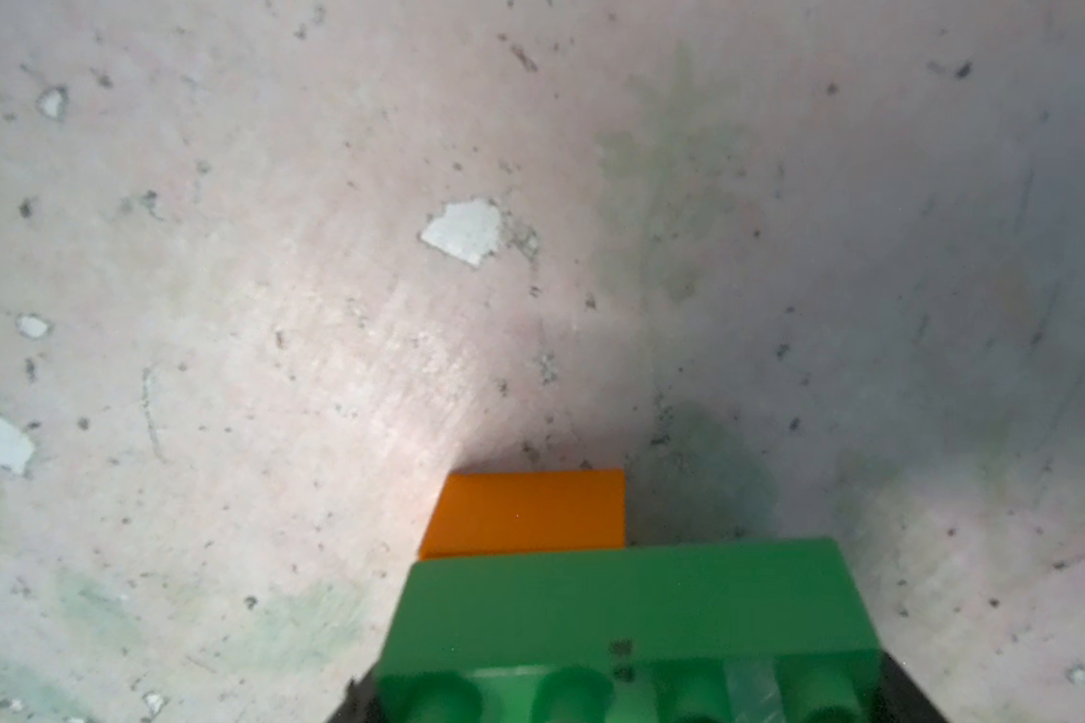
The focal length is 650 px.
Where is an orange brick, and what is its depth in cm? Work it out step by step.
Position in the image: (534, 515)
Opposite edges: (431, 517), (624, 511)
Span in the image = sqrt((624 - 431)^2 + (517 - 511)^2) = 193 px
Actual span ≈ 3.2 cm
Depth = focal length * actual span / span in the image = 650 * 3.2 / 193 = 10.8 cm
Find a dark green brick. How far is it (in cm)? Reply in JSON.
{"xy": [631, 601], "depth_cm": 8.5}
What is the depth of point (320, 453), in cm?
11.5
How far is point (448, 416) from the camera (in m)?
0.113
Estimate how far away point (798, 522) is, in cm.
12.0
